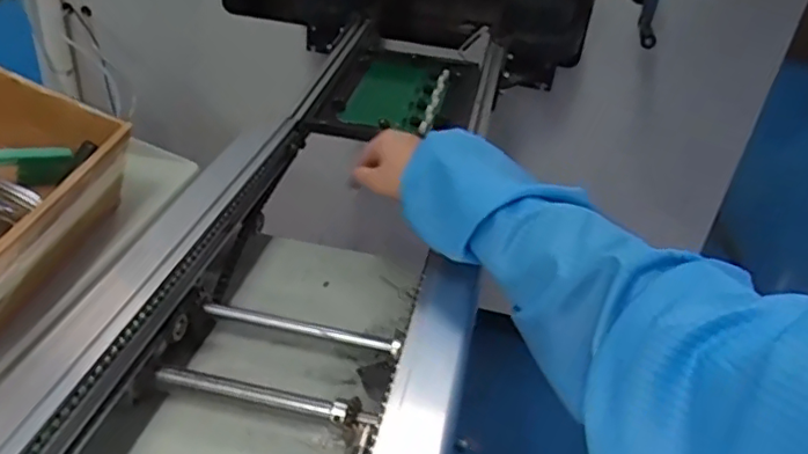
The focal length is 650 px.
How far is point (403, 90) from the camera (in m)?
0.863
